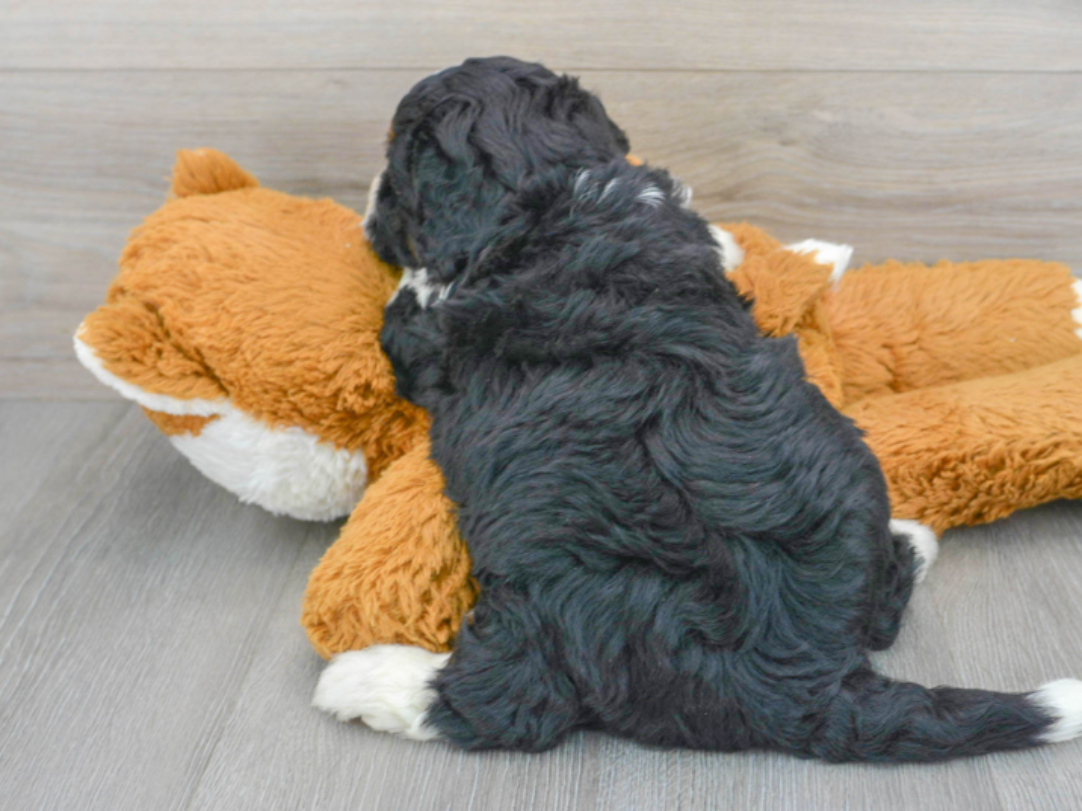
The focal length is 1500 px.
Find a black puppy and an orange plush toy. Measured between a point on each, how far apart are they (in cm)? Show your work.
Black puppy: at (630, 464), depth ≈ 62.2 cm
Orange plush toy: at (865, 340), depth ≈ 78.9 cm
Difference across the image ≈ 12.5 cm
Depth difference = 78.9 - 62.2 = 16.7 cm
Straight-line distance = √(difference across the image² + depth difference²) = √(12.5² + 16.7²) = 20.9 cm
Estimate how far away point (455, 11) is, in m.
0.817
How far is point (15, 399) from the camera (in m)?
0.930
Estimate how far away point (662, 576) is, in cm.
61.9
